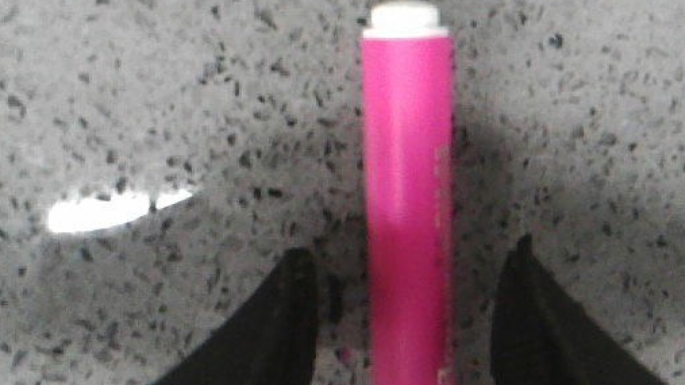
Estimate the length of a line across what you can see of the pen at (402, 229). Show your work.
Physical size: about 1.5 cm
Opposite edges: (368, 230), (450, 229)
Size in the image = sqrt((450 - 368)^2 + (230 - 229)^2) = 82 px
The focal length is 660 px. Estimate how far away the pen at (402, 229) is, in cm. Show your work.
Distance = focal length * physical size / size in the image = 660 * 1.5 / 82 = 12.1 cm
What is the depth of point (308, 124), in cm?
12.3
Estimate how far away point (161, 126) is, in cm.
12.0
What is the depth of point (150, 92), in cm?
11.9
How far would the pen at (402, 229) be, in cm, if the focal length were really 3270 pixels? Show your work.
Distance = focal length * physical size / size in the image = 3270 * 1.5 / 82 = 59.8 cm
